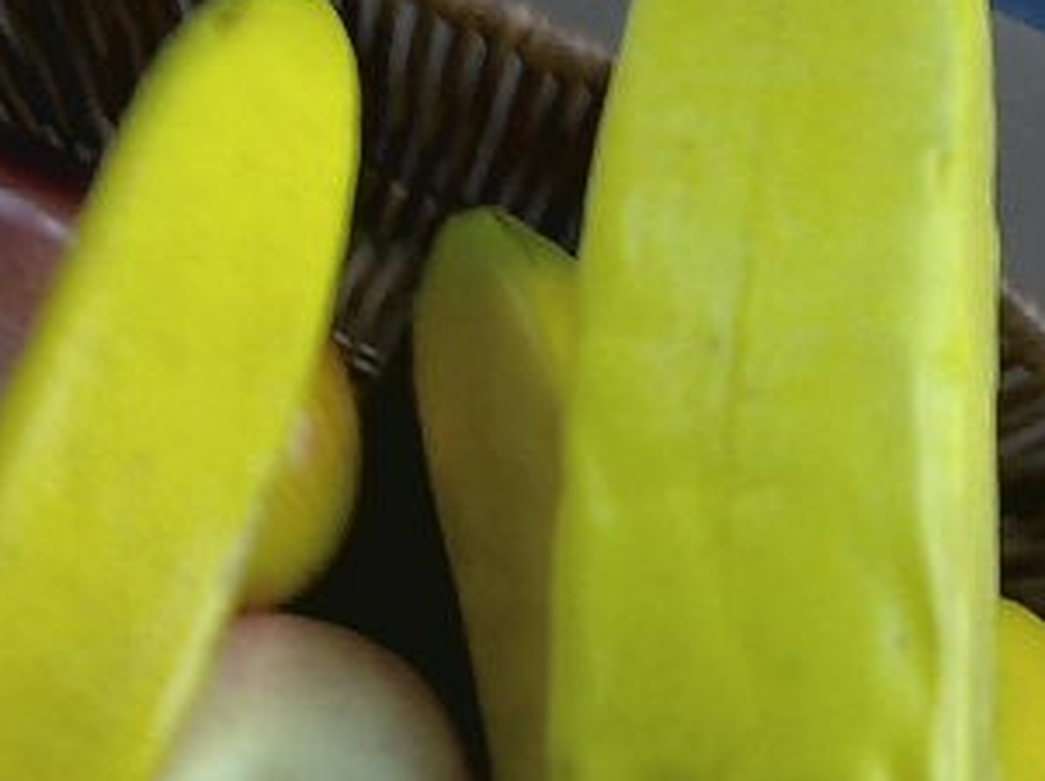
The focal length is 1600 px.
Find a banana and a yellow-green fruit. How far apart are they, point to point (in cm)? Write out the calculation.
Banana: pixel (779, 515), depth: about 12.5 cm
Yellow-green fruit: pixel (491, 324), depth: about 25.4 cm
Offset in the image plane: about 3.5 cm
Depth offset = 25.4 - 12.5 = 12.9 cm
Distance = sqrt(offset in the image plane^2 + depth offset^2) = sqrt(3.5^2 + 12.9^2) = 13.4 cm
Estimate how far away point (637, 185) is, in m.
0.141
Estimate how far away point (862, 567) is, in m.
0.122
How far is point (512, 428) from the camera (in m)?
0.244
